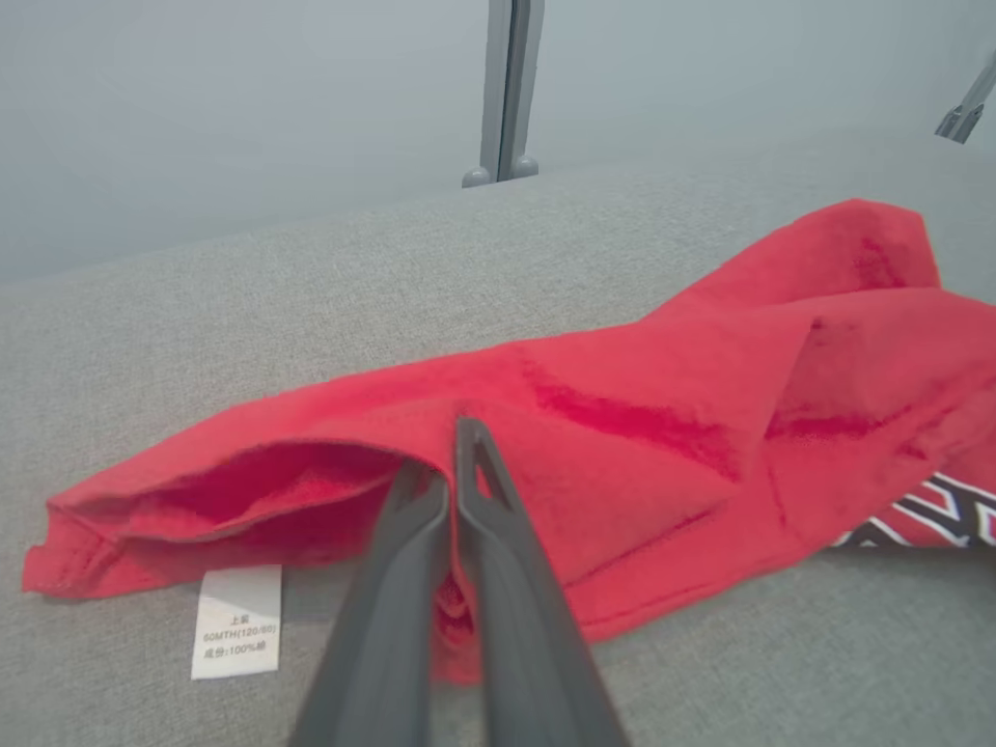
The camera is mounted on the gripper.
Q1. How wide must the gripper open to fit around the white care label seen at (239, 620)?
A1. About 2.7 centimetres.

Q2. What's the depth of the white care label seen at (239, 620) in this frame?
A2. About 15.8 centimetres.

